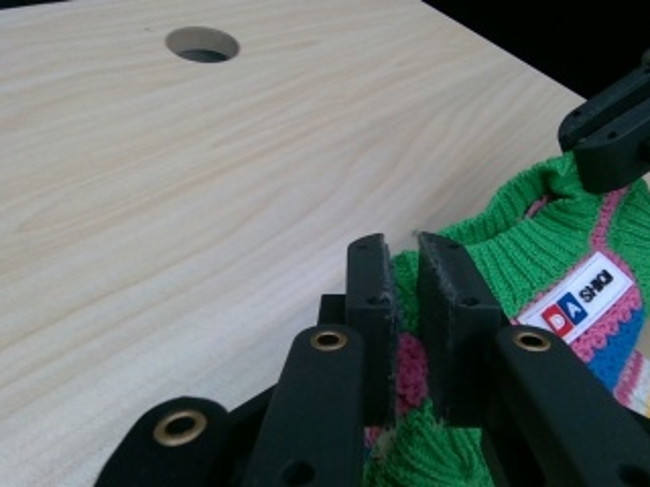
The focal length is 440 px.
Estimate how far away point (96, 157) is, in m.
0.225
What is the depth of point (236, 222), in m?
0.220
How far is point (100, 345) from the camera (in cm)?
16.8
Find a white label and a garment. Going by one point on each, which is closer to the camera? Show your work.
White label: pixel (565, 313), depth ≈ 12.1 cm
Garment: pixel (555, 236), depth ≈ 14.6 cm
Compare the depths: 12.1 < 14.6
Answer: white label
